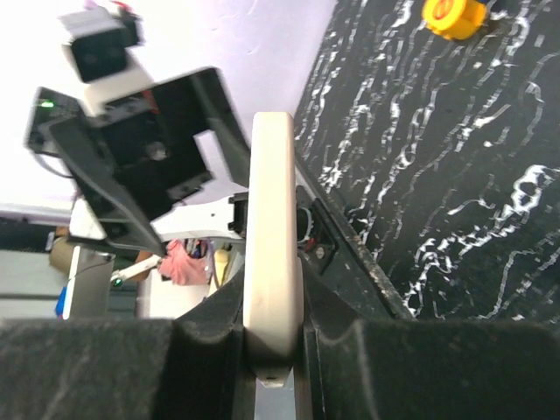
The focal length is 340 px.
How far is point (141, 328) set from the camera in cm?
3.4

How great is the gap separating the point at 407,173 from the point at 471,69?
0.432ft

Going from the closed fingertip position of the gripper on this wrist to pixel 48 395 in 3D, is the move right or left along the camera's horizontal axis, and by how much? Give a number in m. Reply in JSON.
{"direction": "left", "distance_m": 0.019}

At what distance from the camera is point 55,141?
0.756 ft

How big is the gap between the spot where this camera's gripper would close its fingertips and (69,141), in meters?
0.181

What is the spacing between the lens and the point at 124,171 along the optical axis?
0.272 meters

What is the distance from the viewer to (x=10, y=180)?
0.747 metres

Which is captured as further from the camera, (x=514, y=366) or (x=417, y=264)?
(x=417, y=264)

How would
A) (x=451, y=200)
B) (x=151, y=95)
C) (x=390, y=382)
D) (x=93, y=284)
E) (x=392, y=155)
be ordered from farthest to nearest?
(x=93, y=284) > (x=392, y=155) > (x=451, y=200) > (x=151, y=95) > (x=390, y=382)

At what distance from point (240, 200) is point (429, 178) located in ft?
0.975

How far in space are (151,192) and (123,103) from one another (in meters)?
0.074

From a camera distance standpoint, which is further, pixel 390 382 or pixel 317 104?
pixel 317 104

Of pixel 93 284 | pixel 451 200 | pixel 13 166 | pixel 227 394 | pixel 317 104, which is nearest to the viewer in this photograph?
pixel 227 394

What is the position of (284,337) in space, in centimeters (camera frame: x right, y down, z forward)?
(0.1, 2.9, 8.0)

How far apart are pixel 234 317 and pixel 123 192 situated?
0.189m

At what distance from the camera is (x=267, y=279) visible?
0.078m

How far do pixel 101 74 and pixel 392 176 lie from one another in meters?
0.351

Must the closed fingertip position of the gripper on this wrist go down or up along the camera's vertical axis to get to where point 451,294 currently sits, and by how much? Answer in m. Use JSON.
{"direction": "down", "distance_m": 0.064}

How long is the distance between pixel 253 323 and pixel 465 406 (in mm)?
55

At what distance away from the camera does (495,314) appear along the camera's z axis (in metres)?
0.307

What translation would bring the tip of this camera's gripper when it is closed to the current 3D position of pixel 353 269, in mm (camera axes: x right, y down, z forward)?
(111, 64, 362)

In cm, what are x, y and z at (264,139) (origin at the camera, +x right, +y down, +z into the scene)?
(-0.4, -2.0, 9.2)

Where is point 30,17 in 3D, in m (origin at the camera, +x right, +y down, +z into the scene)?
(-0.437, -0.343, 0.593)

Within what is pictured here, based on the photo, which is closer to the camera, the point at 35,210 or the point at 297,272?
the point at 297,272

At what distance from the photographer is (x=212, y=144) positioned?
82.3 cm

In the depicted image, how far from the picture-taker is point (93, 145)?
0.799ft

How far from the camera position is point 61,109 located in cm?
29.4
